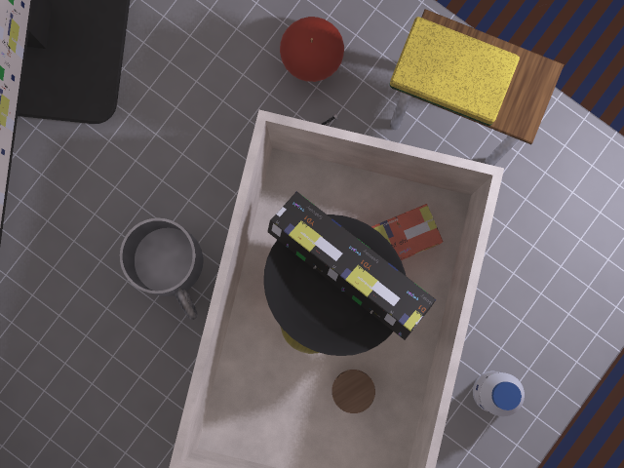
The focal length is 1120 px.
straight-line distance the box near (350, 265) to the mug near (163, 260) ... 0.27 m
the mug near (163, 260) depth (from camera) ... 1.31 m
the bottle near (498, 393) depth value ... 1.20 m
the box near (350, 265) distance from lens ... 1.16 m
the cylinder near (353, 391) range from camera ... 1.28 m
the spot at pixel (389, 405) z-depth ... 1.30 m
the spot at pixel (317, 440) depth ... 1.30 m
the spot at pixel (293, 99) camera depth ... 1.34 m
